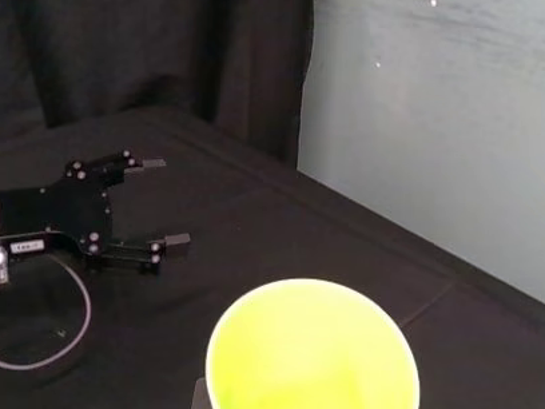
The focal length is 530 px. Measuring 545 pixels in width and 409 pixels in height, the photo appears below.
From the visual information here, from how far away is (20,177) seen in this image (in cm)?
66.1

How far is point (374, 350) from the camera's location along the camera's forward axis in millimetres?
162

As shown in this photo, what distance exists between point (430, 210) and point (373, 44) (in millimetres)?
289

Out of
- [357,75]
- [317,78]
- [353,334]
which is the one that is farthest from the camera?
[317,78]

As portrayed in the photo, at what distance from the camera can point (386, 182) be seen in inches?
37.03

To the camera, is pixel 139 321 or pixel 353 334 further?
pixel 139 321

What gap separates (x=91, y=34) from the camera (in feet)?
2.521

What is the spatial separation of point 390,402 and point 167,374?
0.925ft

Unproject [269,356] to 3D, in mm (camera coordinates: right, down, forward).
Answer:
(-1, 50, 172)

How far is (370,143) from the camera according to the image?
941 millimetres

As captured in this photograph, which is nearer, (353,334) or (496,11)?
(353,334)

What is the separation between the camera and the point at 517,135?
2.385ft

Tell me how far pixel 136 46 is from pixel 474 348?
636mm

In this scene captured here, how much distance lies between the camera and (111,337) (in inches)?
17.06

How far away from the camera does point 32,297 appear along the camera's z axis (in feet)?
1.542

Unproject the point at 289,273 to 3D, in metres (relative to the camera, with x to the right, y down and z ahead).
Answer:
(0.016, 0.068, 0.514)

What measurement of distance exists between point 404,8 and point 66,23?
495 mm

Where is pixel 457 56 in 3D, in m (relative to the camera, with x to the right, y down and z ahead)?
(0.264, -0.210, 0.761)

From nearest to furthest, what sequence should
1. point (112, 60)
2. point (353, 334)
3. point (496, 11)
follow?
point (353, 334)
point (496, 11)
point (112, 60)

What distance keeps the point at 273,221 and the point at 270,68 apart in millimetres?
378

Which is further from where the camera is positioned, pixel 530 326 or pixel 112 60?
pixel 112 60

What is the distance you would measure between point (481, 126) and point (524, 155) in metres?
0.074

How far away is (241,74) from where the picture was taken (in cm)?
91.6
